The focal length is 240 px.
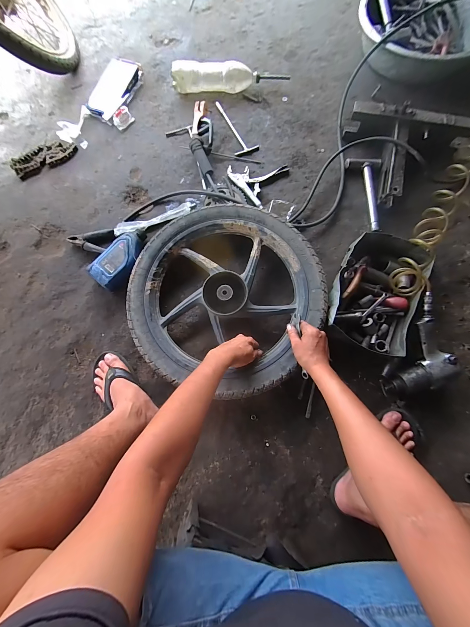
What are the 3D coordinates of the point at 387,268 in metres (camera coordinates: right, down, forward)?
(0.441, -0.131, 0.705)

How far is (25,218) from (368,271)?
1147 millimetres

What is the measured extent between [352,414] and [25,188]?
1.239 metres

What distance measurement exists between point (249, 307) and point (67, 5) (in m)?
1.651

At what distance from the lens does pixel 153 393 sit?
692 millimetres

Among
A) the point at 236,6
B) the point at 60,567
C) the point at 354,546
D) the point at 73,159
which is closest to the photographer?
the point at 60,567

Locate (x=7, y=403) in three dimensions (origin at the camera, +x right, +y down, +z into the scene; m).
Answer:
(-0.663, 0.262, 0.710)

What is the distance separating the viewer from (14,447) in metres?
0.684

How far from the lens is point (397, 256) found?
27.58 inches

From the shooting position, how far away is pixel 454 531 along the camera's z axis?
26.1 cm

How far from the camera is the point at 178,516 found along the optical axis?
2.034 ft

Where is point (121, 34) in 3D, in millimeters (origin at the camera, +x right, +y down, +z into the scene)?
(-497, -1225, 1070)

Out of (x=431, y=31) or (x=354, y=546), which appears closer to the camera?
(x=354, y=546)

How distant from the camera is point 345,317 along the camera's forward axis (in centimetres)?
67.2

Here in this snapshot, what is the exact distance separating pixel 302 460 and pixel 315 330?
1.173 feet

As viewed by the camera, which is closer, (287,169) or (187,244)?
(187,244)

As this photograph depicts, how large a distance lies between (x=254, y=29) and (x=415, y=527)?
164.7 cm

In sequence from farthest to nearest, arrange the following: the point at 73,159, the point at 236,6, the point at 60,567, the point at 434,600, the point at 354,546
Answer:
the point at 236,6 → the point at 73,159 → the point at 354,546 → the point at 434,600 → the point at 60,567

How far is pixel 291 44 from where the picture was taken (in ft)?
3.271

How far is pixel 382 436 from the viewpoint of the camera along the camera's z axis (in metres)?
0.377

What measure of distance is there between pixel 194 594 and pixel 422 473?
0.328 meters

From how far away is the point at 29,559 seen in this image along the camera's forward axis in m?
0.232
